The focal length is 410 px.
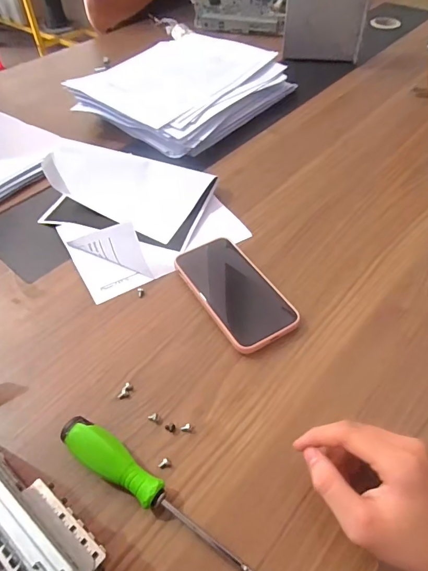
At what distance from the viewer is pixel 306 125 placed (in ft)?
2.36

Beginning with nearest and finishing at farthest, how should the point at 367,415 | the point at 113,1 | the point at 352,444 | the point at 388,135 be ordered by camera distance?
the point at 352,444
the point at 367,415
the point at 388,135
the point at 113,1

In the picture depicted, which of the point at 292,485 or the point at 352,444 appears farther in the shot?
the point at 292,485

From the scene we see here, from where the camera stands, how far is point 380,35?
104.0 cm

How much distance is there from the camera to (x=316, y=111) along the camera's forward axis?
0.75 meters

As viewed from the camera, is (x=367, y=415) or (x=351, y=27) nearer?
(x=367, y=415)

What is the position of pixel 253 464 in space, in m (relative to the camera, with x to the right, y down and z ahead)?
(0.033, 0.150, 0.340)

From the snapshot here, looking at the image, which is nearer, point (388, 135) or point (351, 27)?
point (388, 135)

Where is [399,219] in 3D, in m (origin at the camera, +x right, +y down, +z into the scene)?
(0.245, -0.087, 0.537)

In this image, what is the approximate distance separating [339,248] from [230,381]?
0.739 feet

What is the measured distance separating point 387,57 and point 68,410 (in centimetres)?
95.7

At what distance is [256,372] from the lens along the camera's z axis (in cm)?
39.5

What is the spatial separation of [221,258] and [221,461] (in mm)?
225

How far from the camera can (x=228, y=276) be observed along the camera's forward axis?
463 millimetres

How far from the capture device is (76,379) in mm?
393

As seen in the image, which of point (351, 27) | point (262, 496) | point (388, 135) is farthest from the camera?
point (351, 27)

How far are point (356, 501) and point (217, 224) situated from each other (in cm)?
35.5

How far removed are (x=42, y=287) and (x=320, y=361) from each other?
1.054ft

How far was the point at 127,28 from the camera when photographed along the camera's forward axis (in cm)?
109.7

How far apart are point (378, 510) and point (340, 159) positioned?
1.671ft

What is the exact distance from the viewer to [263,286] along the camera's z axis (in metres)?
0.45

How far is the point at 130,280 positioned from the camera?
1.553ft

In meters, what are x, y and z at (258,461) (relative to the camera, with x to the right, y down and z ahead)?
(0.037, 0.148, 0.341)
